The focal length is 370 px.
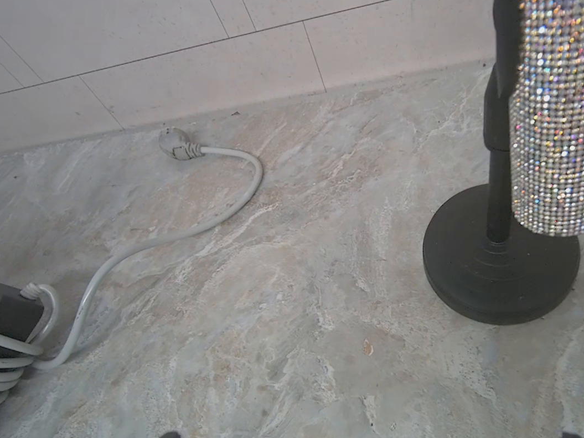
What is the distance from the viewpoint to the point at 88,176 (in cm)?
57.1

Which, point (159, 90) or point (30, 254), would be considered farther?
point (159, 90)

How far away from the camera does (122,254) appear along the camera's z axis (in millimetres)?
431

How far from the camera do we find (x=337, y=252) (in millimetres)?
332

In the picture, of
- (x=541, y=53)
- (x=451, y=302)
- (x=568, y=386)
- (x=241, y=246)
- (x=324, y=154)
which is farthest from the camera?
(x=324, y=154)

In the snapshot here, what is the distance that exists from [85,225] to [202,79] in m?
0.222

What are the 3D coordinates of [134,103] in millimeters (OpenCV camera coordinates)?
(-215, -152, 600)

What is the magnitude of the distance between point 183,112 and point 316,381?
0.440 meters

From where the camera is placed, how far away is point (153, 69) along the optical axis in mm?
549

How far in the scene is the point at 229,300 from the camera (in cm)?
35.1

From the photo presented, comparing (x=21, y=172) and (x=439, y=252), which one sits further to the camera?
(x=21, y=172)

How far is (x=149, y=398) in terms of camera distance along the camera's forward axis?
33.0 cm

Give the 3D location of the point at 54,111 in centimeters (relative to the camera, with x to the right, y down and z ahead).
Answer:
(-33.8, -14.6, 64.6)

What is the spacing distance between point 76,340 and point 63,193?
241 mm

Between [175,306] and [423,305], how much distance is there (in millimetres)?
230

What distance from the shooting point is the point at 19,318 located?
0.413 metres

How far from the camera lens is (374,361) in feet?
0.862

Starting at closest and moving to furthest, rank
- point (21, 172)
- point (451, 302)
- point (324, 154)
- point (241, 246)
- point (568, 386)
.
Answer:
point (568, 386) → point (451, 302) → point (241, 246) → point (324, 154) → point (21, 172)

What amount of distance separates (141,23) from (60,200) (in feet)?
0.777

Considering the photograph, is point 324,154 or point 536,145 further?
point 324,154

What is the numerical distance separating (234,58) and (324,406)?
40.5 cm

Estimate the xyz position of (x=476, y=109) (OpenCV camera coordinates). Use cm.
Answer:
(19.1, -10.5, 35.8)

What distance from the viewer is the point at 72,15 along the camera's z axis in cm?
51.5
